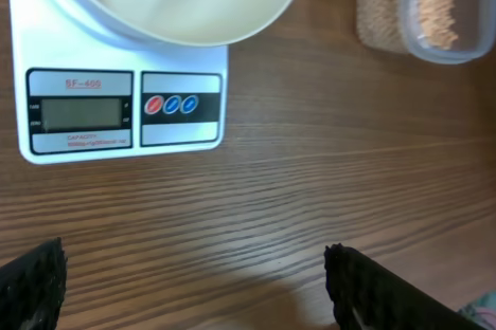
the scale located at (x=122, y=96) side relative to gripper (left/right) = Left
the scale located at (x=122, y=96) along-axis offset from the fingertips = 0.157 m
